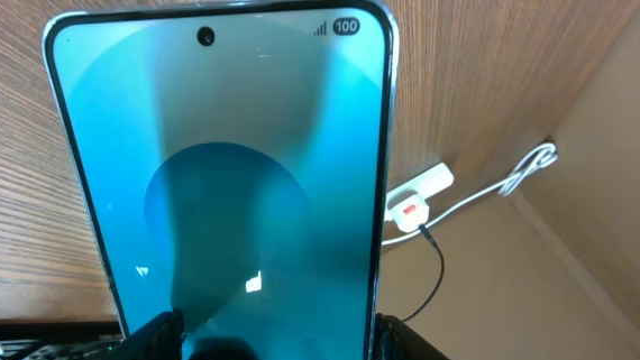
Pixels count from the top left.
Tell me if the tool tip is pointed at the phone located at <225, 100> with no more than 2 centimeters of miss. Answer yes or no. no
